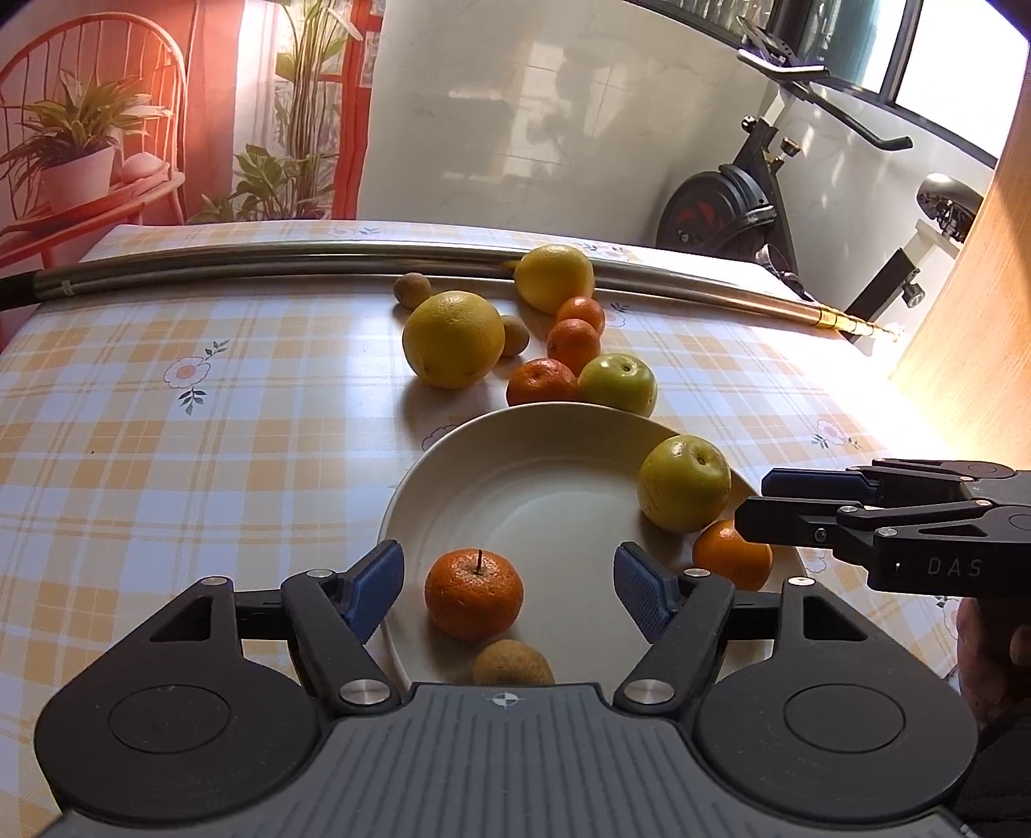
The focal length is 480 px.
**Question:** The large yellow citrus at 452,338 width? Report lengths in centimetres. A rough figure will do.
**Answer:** 6

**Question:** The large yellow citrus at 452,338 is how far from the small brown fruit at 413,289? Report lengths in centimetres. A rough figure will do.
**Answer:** 10

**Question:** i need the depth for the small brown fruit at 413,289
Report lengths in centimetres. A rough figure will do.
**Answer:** 33

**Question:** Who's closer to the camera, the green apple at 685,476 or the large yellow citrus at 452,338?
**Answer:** green apple

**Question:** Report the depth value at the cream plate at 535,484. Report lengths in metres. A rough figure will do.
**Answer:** 0.24

